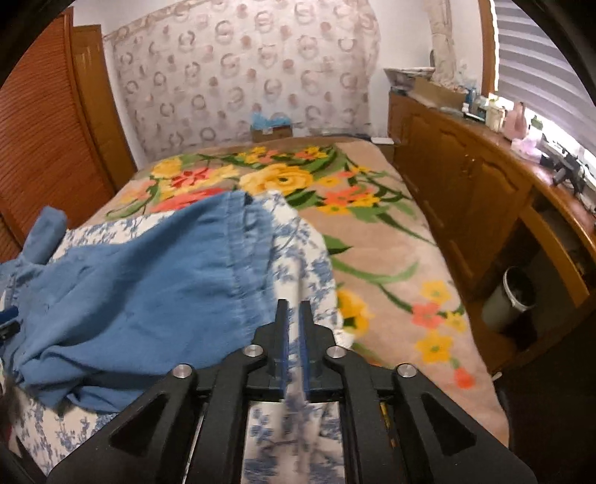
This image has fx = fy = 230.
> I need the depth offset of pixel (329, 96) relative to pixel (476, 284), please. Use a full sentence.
Compared with pixel (476, 284), pixel (329, 96) is farther from the lens by 0.711 metres.
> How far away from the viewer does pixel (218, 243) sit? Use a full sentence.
Pixel (218, 243) has a depth from the camera of 0.227 metres.
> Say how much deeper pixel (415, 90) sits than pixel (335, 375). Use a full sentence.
The depth gap between pixel (335, 375) and the farther pixel (415, 90) is 1.098 metres.
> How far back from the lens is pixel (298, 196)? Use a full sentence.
Along the camera's viewing axis, pixel (298, 196) is 0.812 metres out.
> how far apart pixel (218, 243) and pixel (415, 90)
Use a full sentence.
In the real scene, pixel (218, 243) and pixel (415, 90) are separated by 1.731 metres, point to point.
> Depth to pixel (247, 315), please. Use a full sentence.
Measured from the camera, pixel (247, 315) is 0.178 metres away.
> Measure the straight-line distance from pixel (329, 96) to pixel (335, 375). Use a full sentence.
The direct distance between pixel (329, 96) and pixel (335, 375) works out to 1.978 metres.
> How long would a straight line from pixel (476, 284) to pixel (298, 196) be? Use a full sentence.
The Euclidean distance from pixel (476, 284) to pixel (298, 196) measures 0.966 metres.
